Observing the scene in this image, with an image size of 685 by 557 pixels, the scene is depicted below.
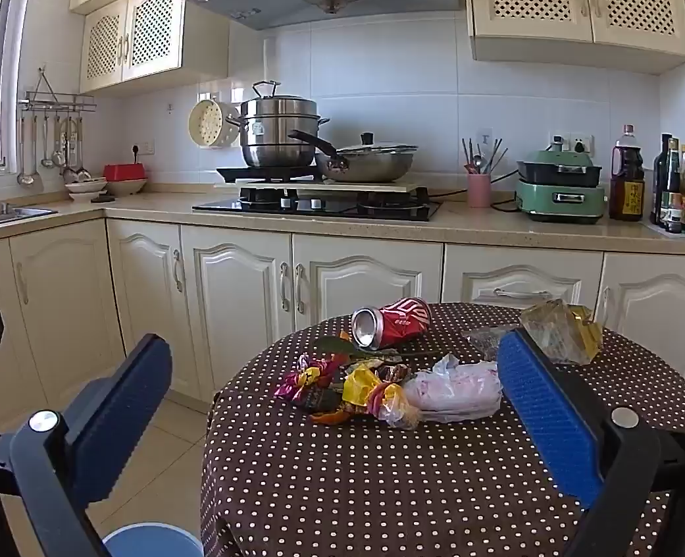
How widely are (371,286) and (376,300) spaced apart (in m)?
0.039

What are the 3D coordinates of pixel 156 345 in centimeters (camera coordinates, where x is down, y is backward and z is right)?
(1.9, -10.0, -4.9)

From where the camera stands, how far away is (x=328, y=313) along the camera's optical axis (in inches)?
43.79

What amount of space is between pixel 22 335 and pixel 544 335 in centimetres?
143.4

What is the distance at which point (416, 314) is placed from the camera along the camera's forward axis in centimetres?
54.1

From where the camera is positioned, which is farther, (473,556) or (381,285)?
(381,285)

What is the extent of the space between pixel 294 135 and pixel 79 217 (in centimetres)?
88.1

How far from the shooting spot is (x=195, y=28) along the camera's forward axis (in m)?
1.361

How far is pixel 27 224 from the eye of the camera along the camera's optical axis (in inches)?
40.04

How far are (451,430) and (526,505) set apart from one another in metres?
0.117

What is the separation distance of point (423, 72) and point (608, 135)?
0.738 m

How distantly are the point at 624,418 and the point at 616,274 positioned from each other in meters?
0.961

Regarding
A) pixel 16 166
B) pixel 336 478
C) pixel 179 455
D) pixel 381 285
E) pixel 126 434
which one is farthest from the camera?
pixel 16 166

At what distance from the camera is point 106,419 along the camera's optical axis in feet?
0.243

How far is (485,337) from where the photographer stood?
1.685 ft

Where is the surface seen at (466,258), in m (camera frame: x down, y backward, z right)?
(-0.043, -0.939, 0.296)

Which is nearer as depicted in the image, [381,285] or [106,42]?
[381,285]

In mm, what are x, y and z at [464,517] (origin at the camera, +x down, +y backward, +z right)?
(184, -260, 91)

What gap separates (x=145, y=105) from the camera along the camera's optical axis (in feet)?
5.992

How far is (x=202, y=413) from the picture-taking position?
146.5cm

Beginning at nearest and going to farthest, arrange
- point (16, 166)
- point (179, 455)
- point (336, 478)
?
1. point (336, 478)
2. point (179, 455)
3. point (16, 166)

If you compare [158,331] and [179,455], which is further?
[158,331]

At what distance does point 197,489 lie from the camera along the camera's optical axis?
1077mm
